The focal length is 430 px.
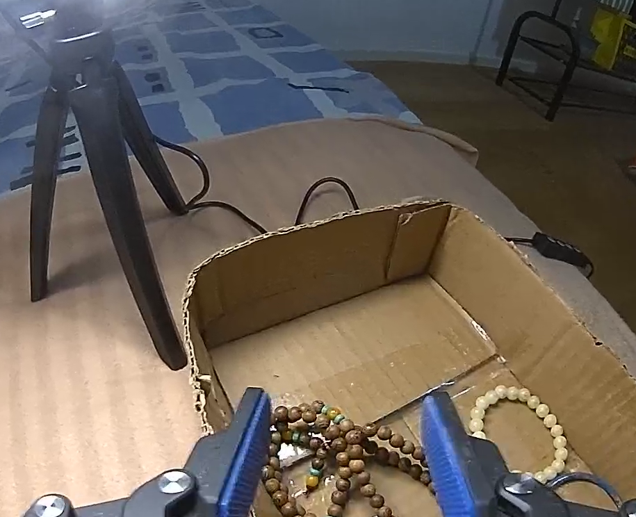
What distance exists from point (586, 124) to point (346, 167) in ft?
5.503

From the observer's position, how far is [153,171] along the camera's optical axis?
0.885 feet

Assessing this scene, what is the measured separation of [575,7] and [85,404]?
93.00 inches

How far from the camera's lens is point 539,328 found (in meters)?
0.212

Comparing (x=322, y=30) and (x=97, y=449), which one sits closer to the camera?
(x=97, y=449)

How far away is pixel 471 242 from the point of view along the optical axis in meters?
0.245

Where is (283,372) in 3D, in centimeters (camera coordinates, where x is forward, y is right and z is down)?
(21.9, -1.8, 6.0)

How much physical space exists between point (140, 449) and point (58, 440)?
0.049 m

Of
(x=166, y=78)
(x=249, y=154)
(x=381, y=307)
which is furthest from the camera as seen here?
(x=166, y=78)

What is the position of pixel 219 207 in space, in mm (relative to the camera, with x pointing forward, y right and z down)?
(323, -75, -40)

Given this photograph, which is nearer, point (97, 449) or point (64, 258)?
point (97, 449)

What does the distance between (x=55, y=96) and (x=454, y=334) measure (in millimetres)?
254

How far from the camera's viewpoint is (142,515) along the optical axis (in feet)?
0.206

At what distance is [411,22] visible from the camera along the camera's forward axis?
156.6 centimetres

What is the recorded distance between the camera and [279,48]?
674 mm

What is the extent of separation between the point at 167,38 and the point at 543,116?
4.625 ft

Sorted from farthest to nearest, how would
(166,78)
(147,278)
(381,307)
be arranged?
1. (166,78)
2. (381,307)
3. (147,278)

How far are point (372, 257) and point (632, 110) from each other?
8.450ft

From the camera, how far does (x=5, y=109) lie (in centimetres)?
48.2

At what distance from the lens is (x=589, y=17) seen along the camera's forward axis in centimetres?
159.3

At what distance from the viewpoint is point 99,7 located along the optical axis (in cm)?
15.1

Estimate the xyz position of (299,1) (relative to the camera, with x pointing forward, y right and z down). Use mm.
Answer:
(1349, -77, -929)

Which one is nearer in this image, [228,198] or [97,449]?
[97,449]
